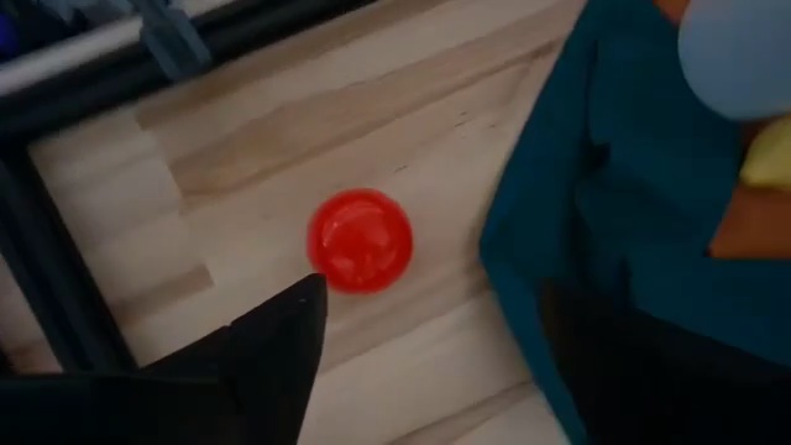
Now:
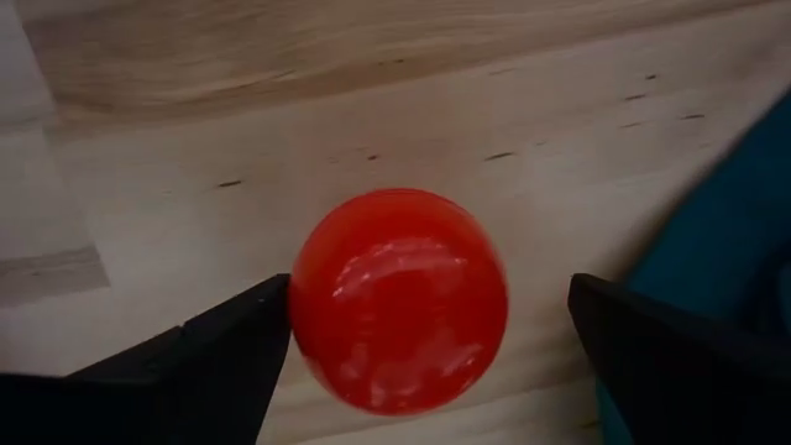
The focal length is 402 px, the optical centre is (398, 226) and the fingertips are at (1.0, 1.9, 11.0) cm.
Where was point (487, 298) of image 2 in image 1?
[395, 225]
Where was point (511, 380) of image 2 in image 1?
[455, 295]
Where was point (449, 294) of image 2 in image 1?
[375, 228]
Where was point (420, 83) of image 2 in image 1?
[353, 143]
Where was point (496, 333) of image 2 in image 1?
[405, 243]
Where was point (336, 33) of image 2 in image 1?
[310, 131]
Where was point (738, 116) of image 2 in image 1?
[516, 120]
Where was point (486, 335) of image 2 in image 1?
[399, 245]
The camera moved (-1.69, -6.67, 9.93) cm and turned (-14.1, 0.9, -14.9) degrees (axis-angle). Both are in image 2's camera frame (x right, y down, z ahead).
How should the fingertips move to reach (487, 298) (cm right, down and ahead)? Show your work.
In image 1: (395, 225)
Lens distortion: small
Without the rotation = (395, 225) rotated by (14.1, -0.9, 14.9) degrees = (402, 123)
Shift in y = 123 − 298 = -175 px
Pixels from centre = 123 − 226 = -103 px
Depth = (focal length × move down − pixels from centre × move ahead) ÷ shift = (402 × (-6.67) − (-103) × 9.93) ÷ (-175) = (-2681.34 − (-1022.79)) ÷ (-175) = -1658.55 ÷ (-175) = 9.5 cm
Right of the camera = (x − centre x) × depth ÷ focal length = (487 − 398) × 9.5 ÷ 402 = 2.1 cm
Down from the camera = (y − centre y) × depth ÷ focal length = (298 − 226) × 9.5 ÷ 402 = 1.7 cm
Offset = (right, down, depth) − fingertips = (2.1, 1.7, 9.5) − (1.0, 1.9, 11.0) = (1.1, -0.2, -1.5) cm
Would closing now pinch that exact spot? yes
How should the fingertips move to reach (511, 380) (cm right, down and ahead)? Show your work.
In image 1: (455, 295)
Lens distortion: small
Without the rotation = (455, 295) rotated by (14.1, -0.9, 14.9) degrees = (441, 208)
Shift in y = 208 − 380 = -172 px
Pixels from centre = 208 − 226 = -18 px
Depth = (focal length × move down − pixels from centre × move ahead) ÷ shift = (402 × (-6.67) − (-18) × 9.93) ÷ (-172) = (-2681.34 − (-178.74)) ÷ (-172) = -2502.6 ÷ (-172) = 14.5 cm
Right of the camera = (x − centre x) × depth ÷ focal length = (511 − 398) × 14.5 ÷ 402 = 4.1 cm
Down from the camera = (y − centre y) × depth ÷ focal length = (380 − 226) × 14.5 ÷ 402 = 5.6 cm
Offset = (right, down, depth) − fingertips = (4.1, 5.6, 14.5) − (1.0, 1.9, 11.0) = (3.1, 3.7, 3.5) cm
Would closing now pinch that exact spot? no
